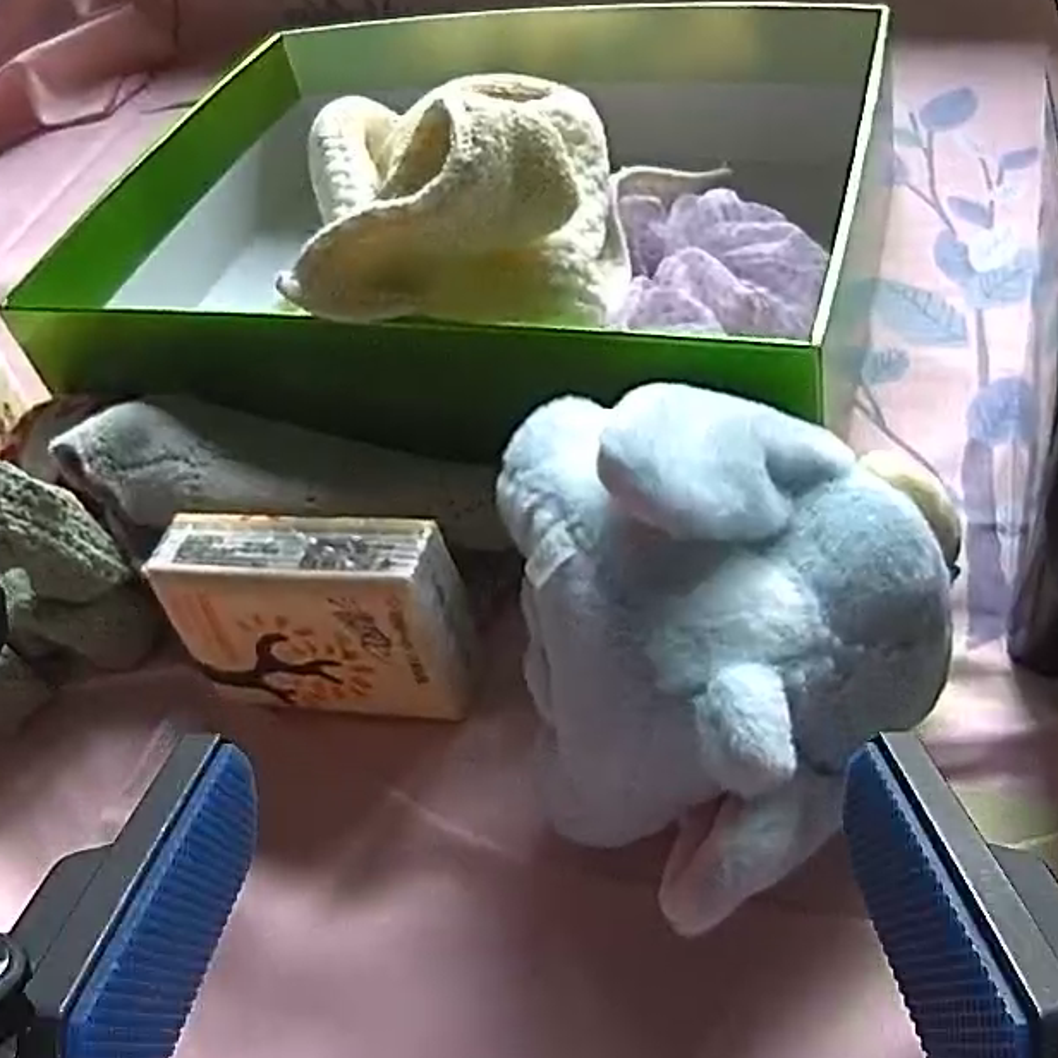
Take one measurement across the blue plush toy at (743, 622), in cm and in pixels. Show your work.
Physical span ≈ 9.4 cm
Endpoints: (708, 390), (783, 877)
Span in pixels = √((783 − 708)² + (877 − 390)²) = 493 px
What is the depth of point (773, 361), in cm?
23.6
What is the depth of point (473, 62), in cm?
42.6
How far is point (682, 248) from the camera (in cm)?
32.5
